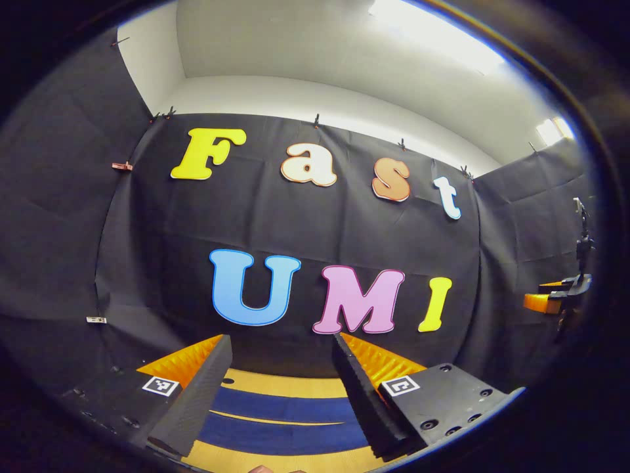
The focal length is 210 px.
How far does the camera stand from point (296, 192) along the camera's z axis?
2.528 feet

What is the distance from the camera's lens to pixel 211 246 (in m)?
0.67

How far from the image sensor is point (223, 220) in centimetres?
69.5

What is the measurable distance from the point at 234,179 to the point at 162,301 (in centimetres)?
61.6

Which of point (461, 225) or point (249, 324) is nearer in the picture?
point (249, 324)

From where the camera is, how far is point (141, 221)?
24.56 inches

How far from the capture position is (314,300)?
73.0 cm

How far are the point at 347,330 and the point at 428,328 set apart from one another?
0.48 meters

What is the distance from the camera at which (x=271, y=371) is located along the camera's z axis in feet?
2.14

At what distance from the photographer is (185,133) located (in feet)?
2.41

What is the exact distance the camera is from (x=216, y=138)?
75.0cm

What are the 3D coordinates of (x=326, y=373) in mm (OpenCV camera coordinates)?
(74, 652, 712)

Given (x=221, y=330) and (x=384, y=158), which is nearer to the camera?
(x=221, y=330)

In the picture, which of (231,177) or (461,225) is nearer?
(231,177)

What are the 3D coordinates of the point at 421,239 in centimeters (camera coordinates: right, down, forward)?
(50.5, 1.3, 89.9)

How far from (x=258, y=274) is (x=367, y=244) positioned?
16.94 inches

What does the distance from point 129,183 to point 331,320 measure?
3.524 ft

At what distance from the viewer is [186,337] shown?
60.1 cm

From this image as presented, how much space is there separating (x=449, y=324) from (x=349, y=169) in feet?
3.57

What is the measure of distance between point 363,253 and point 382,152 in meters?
0.57

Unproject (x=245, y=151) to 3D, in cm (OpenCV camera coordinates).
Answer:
(-27.1, -39.8, 75.9)
